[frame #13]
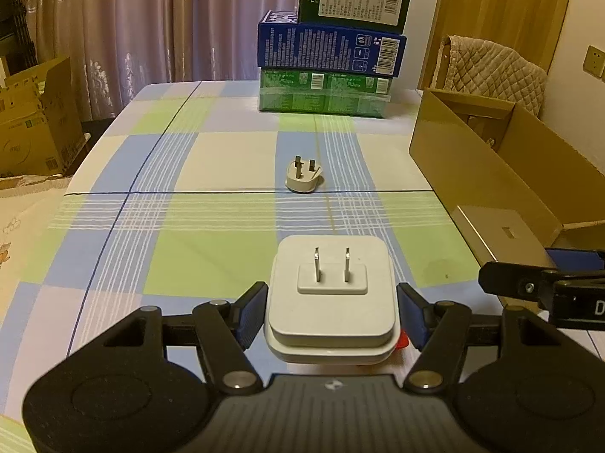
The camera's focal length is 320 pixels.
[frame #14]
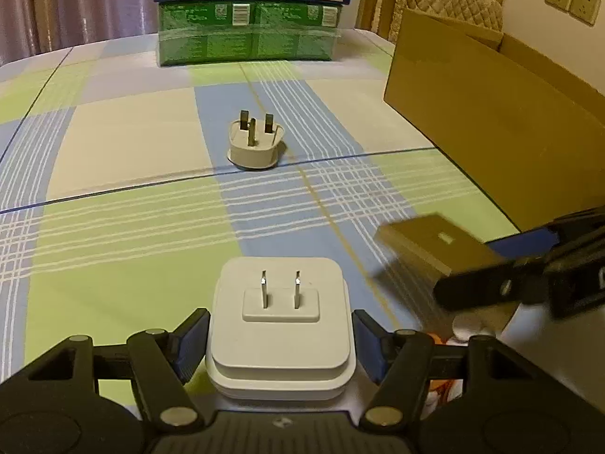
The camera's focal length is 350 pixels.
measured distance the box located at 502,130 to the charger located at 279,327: 27.1 centimeters
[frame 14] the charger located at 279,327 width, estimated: 5.5 centimeters
